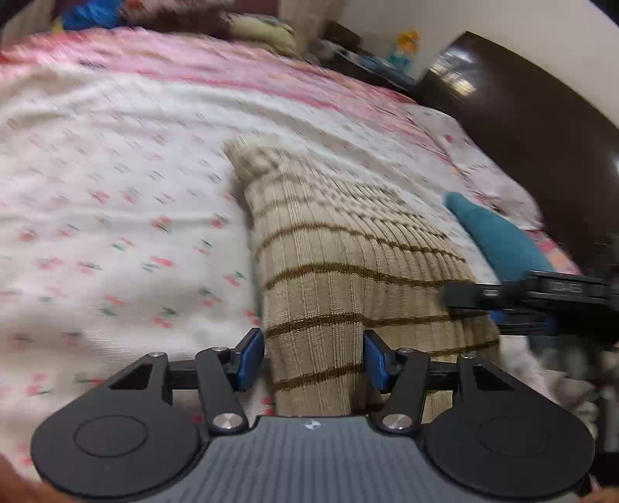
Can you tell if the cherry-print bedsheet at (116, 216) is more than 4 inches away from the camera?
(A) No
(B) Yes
B
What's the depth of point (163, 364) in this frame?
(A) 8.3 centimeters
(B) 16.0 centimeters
A
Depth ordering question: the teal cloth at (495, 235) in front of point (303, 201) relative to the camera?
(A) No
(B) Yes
A
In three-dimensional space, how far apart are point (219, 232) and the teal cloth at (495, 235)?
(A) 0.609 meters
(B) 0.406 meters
B
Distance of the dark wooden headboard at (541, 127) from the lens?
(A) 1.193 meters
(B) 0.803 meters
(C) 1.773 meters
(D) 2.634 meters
B
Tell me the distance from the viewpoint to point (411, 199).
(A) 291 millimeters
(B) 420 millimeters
B
